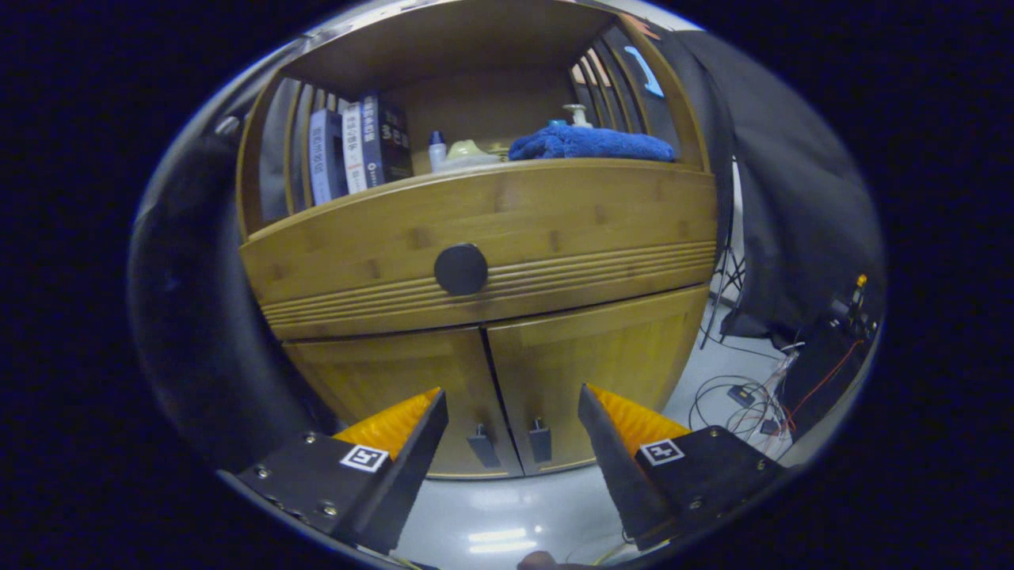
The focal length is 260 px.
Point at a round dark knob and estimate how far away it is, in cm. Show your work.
Location: (460, 270)
Endpoints: (433, 269), (487, 269)
Span in the image = 487 - 433 = 54 px
Real span ≈ 4.1 cm
Distance = focal length · real span / span in the image = 260 · 4.1 / 54 = 19.7 cm
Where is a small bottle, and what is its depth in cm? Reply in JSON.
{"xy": [436, 150], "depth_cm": 37.6}
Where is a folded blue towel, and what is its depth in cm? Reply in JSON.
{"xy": [590, 144], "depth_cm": 21.1}
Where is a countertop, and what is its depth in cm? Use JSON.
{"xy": [475, 169], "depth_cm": 17.9}
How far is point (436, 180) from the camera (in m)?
0.18
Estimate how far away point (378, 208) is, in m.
0.18
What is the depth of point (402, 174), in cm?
41.0
